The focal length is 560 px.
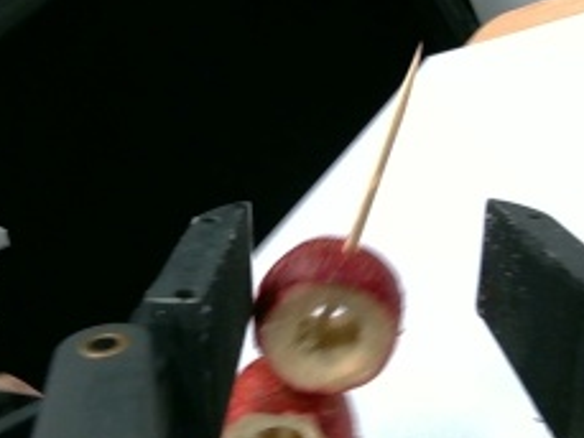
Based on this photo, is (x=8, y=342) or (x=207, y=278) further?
(x=8, y=342)

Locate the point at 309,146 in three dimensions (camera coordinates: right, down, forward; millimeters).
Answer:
(47, -184, 1404)

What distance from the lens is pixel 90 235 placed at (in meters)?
1.174

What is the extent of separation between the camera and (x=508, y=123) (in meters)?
0.367

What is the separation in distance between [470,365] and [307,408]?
0.147m

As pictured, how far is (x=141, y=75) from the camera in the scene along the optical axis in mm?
1189

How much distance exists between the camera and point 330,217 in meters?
0.445

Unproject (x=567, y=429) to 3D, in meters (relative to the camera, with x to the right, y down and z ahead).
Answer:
(0.037, 0.029, 0.074)

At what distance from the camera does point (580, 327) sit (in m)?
0.069

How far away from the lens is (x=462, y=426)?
0.217m

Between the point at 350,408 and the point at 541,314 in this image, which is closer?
the point at 541,314

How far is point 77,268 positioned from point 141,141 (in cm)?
29.7

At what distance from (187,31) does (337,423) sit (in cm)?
122.7

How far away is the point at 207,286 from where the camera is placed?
0.075 m

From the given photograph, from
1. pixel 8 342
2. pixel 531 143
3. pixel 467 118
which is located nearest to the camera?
pixel 531 143

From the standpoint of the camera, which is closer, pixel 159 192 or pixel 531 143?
pixel 531 143

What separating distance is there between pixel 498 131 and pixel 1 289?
1.039 m

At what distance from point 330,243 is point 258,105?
1.250m

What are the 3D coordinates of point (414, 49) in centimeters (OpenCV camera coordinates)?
(34.4, -47.5, 152.7)

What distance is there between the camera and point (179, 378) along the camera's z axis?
7.2 centimetres

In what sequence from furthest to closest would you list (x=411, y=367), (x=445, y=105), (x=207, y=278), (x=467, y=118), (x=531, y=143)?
1. (x=445, y=105)
2. (x=467, y=118)
3. (x=531, y=143)
4. (x=411, y=367)
5. (x=207, y=278)

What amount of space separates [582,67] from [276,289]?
34.2 centimetres

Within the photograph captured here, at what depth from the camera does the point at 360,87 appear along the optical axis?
1459 millimetres
